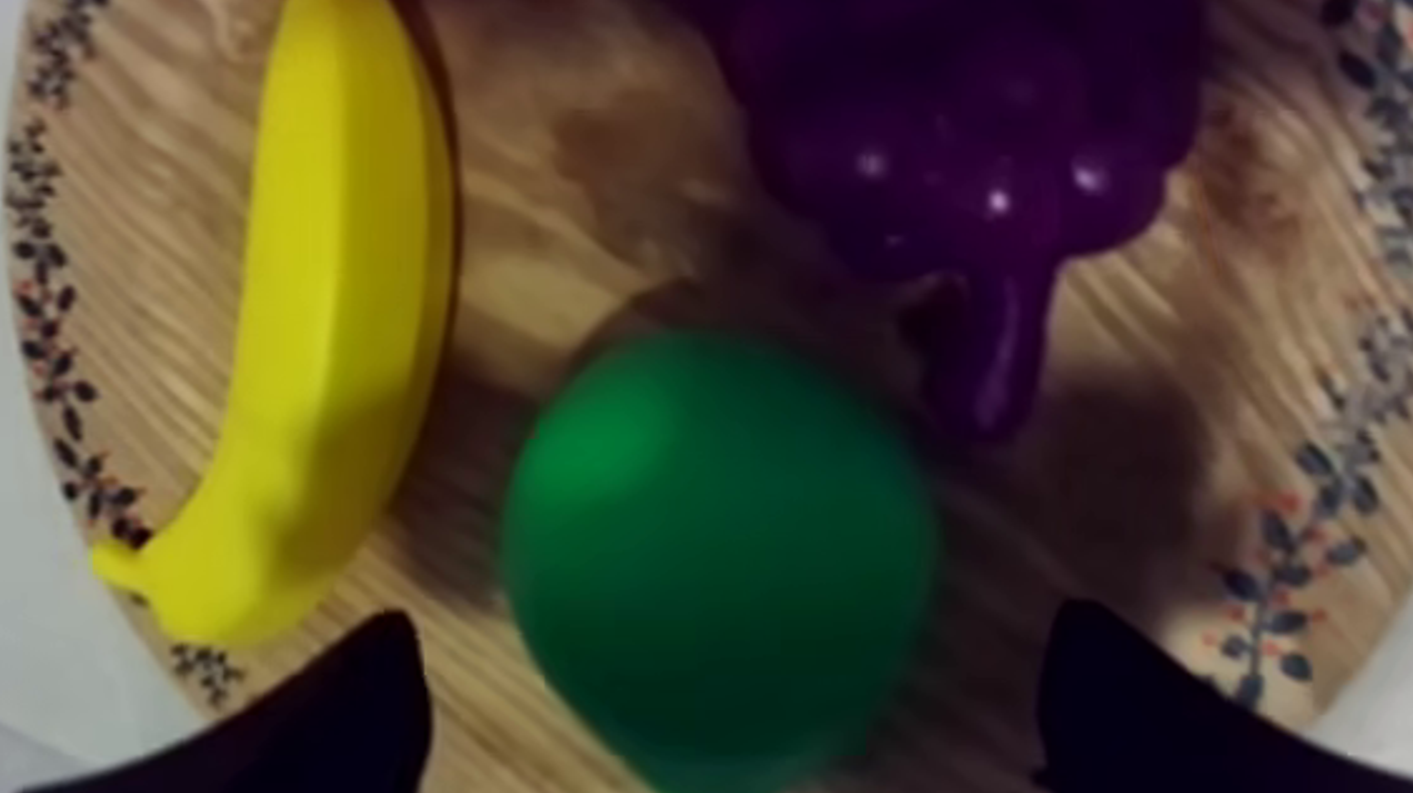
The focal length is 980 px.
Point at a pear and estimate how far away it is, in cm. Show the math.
Pixel: (719, 555)
Edge pixels: (558, 395), (874, 711)
Apparent size = √((874 - 558)² + (711 - 395)²) = 447 px
Actual size ≈ 6.0 cm
Depth = focal length × actual size / apparent size = 980 × 6.0 / 447 = 13.2 cm
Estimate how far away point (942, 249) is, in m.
0.109
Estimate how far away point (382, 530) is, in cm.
18.4
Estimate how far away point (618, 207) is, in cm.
15.9
